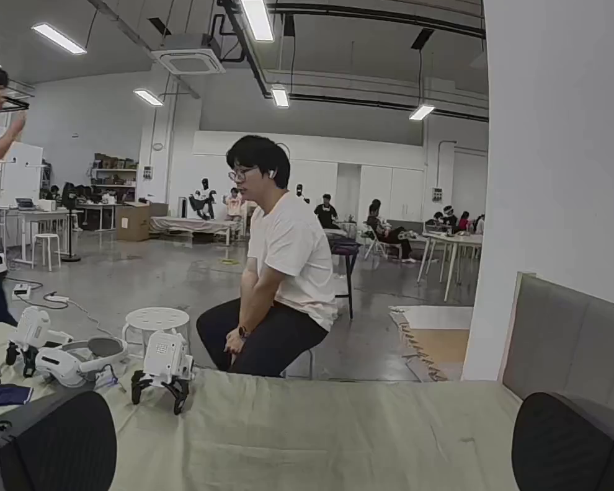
From the lens, the spot at pixel column 311, row 171 is about 26.9 ft away.
The camera is separated from the spot at pixel column 172, row 159 by 27.3 ft.
Measured point to point, the spot at pixel column 111, row 248 and the spot at pixel column 424, row 427 are 21.1 ft apart.
The depth at the spot at pixel column 146, row 189 is 27.3 ft.
Of the spot at pixel column 111, row 248 and the spot at pixel column 548, row 31, the more remote from the camera is the spot at pixel column 111, row 248.
Looking through the camera, the spot at pixel column 424, row 427 is about 2.7 ft away.
